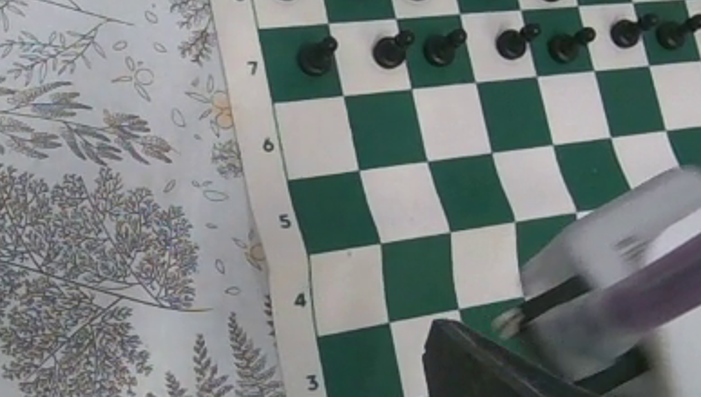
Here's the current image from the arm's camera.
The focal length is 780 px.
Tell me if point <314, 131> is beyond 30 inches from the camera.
no
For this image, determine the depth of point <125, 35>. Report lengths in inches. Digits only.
13.7
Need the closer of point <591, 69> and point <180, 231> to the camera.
point <180, 231>
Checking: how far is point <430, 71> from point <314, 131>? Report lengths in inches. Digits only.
2.9
